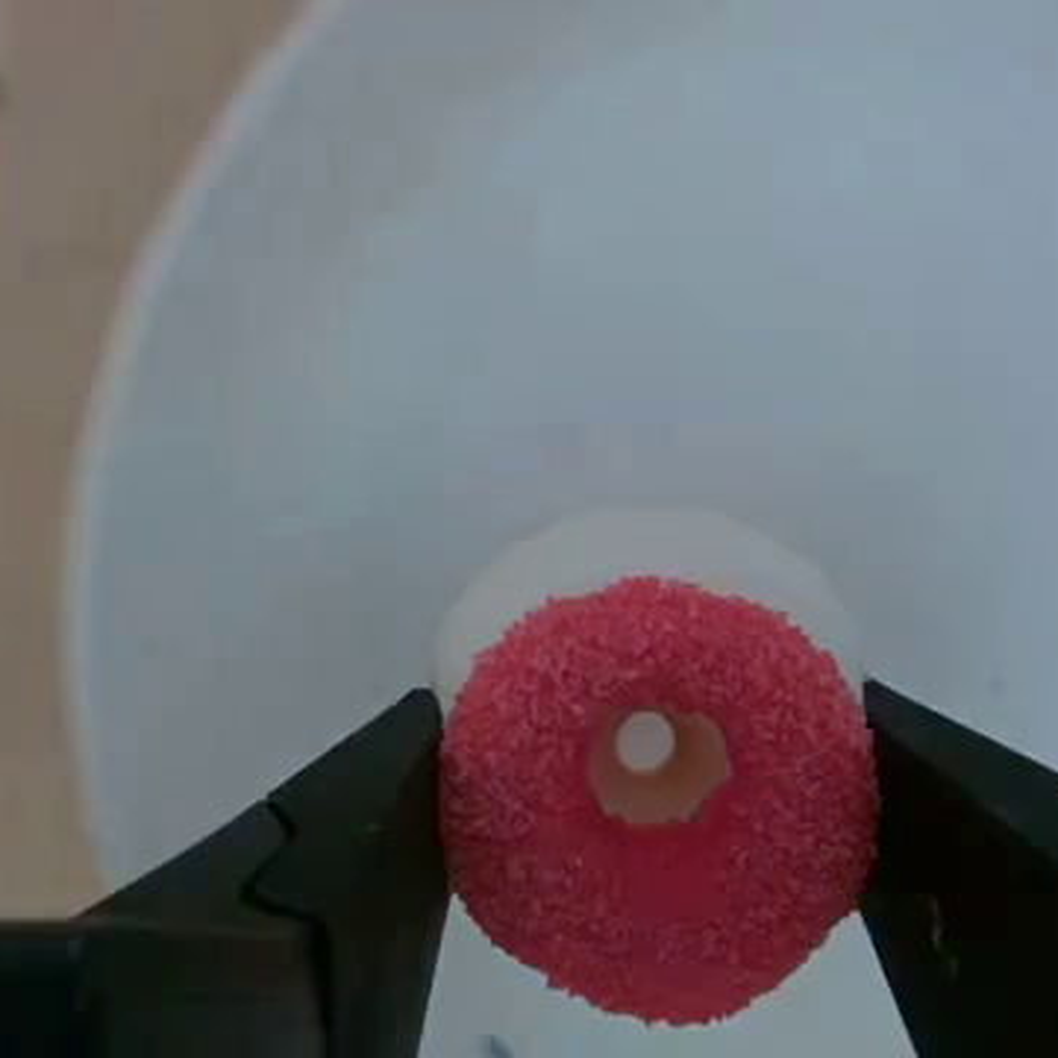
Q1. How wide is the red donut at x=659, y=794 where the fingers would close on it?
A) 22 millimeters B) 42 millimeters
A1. B) 42 millimeters

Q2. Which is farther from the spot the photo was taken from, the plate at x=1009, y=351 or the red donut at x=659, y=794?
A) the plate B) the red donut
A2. A) the plate

